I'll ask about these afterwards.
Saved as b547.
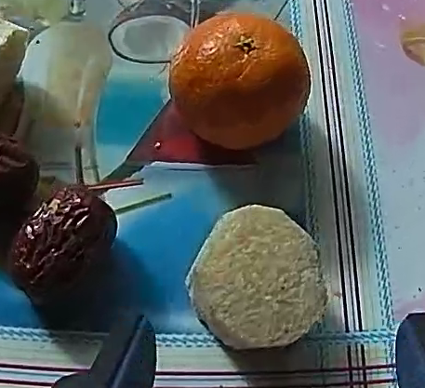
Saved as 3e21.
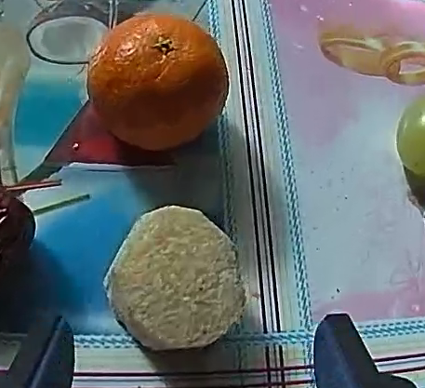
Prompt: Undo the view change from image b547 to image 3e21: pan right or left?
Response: left

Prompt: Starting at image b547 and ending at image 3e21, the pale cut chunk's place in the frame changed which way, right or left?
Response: left

